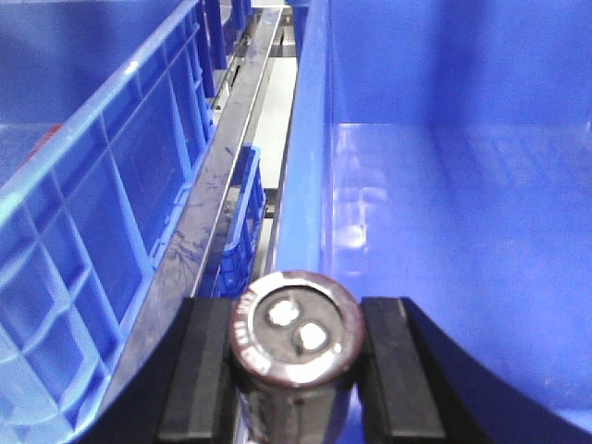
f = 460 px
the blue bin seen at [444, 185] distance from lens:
18.3 inches
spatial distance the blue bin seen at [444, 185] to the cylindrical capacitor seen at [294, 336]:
15.9 inches
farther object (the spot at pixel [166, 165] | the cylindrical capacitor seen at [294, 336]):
The spot at pixel [166, 165]
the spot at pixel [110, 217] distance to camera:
12.3 inches
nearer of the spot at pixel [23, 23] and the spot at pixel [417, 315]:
The spot at pixel [417, 315]
